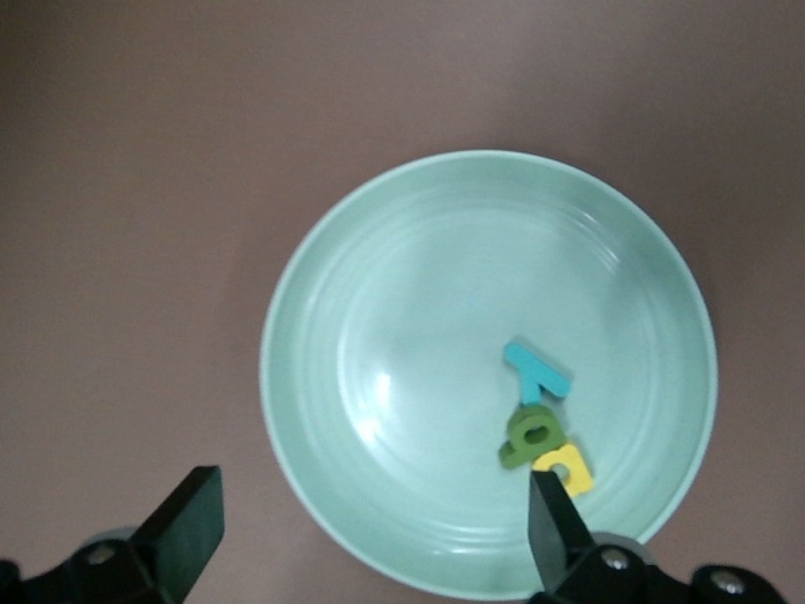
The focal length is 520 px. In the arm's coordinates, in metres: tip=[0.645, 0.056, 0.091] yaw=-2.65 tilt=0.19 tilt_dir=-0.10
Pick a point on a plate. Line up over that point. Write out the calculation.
Plate: pixel (467, 252)
Where the gripper would land: (419, 413)
Offset right in the picture: about 0.024 m
Offset up in the picture: about 0.076 m
Picture right, in the arm's axes = (cos(yaw), sin(yaw)) = (cos(-2.65), sin(-2.65)) = (-0.882, -0.472)
Picture up, in the arm's axes = (-sin(yaw), cos(yaw)) = (0.472, -0.882)
Move = offset right * picture right + offset up * picture up = 0.024 * (-0.882, -0.472) + 0.076 * (0.472, -0.882) = (0.015, -0.078) m
New position = tip + move = (0.645, 0.056) + (0.015, -0.078) = (0.660, -0.022) m
Length of the move = sqrt(0.015^2 + (-0.078)^2) = 0.079 m
Lined up before the move (within 0.02 m)? 0.079 >= 0.02, so no
